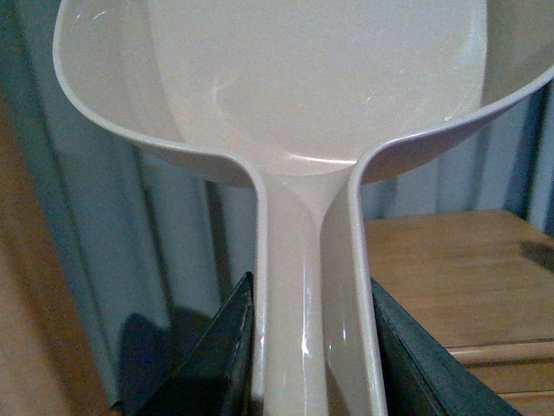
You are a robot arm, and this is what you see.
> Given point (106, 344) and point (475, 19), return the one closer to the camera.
Point (475, 19)
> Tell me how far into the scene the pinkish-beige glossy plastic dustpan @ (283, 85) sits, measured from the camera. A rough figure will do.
Approx. 18cm
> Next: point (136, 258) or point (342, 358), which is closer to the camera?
Point (342, 358)
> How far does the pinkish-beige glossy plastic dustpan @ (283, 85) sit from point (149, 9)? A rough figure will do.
Approx. 9cm
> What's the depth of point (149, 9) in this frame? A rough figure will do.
Approx. 20cm
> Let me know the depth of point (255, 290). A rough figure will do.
Approx. 8cm
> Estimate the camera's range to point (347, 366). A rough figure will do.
Approx. 8cm
